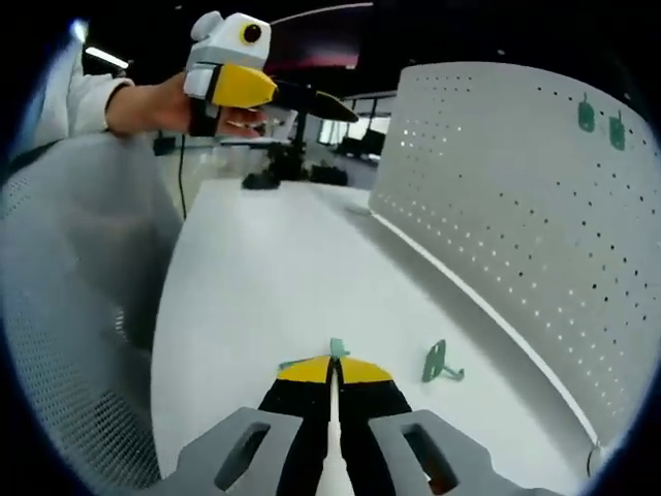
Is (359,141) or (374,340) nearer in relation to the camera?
(374,340)

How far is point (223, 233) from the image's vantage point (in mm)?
285

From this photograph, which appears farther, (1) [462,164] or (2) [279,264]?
(1) [462,164]

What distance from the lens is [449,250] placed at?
317mm

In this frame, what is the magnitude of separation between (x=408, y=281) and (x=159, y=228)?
13.80 inches

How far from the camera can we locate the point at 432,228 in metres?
0.347

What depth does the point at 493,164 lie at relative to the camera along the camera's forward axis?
9.05 inches

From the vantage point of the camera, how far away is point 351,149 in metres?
2.763

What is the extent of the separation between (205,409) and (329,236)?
296 millimetres

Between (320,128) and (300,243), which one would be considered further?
(320,128)

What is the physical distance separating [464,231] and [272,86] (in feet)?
1.029

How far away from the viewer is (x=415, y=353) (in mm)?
175

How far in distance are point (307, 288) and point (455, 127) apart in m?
0.338

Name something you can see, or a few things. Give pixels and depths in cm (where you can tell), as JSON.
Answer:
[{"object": "white perforated mounting plate", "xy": [516, 206], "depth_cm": 20.7}, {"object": "table", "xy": [270, 280], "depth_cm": 22.3}, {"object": "loose hook", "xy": [438, 363], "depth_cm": 14.7}, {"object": "green metal hook", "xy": [336, 349]}]

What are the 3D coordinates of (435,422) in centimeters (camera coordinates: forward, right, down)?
(4.7, 3.1, 5.0)

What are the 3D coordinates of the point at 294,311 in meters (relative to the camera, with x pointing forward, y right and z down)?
(0.193, -0.036, 0.050)

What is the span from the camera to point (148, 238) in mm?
197

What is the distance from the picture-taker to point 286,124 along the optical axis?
755mm
